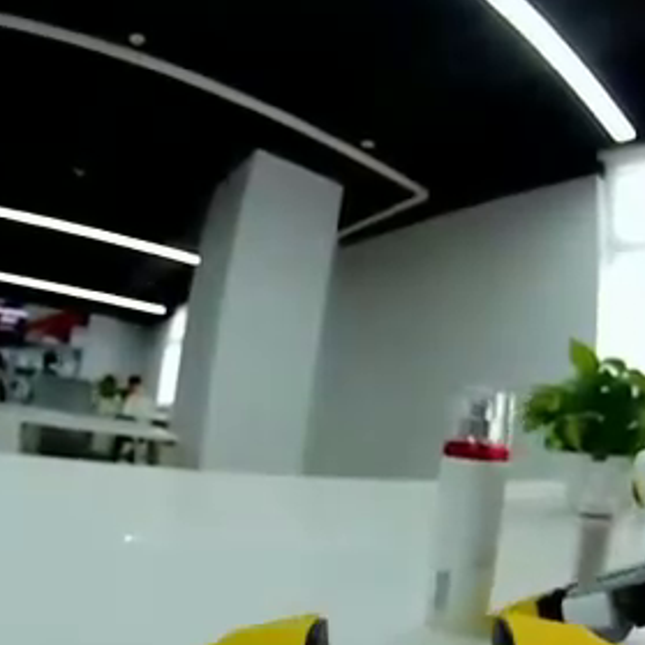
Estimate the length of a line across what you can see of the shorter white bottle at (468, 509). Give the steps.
True size ≈ 4.2 cm
Opposite edges: (438, 506), (500, 514)
Size in the image = sqrt((500 - 438)^2 + (514 - 506)^2) = 63 px
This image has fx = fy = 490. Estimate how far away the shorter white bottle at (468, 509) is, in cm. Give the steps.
Distance from the camera = focal length * true size / size in the image = 490 * 4.2 / 63 = 32.7 cm
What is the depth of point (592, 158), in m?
2.50
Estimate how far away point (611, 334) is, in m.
2.33
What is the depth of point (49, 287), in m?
3.74
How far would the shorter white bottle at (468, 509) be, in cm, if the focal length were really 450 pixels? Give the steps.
Distance from the camera = focal length * true size / size in the image = 450 * 4.2 / 63 = 30.0 cm
